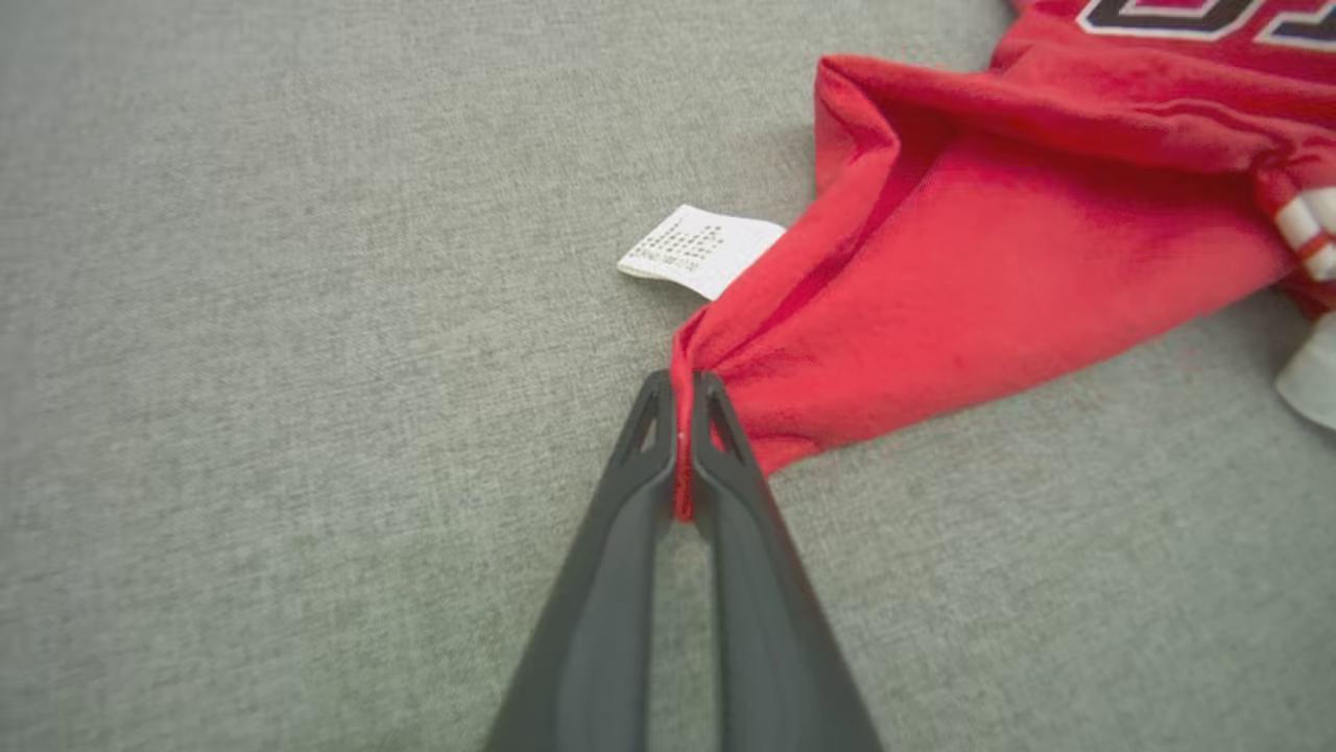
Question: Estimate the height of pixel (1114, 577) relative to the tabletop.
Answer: It's 0.0 centimeters up.

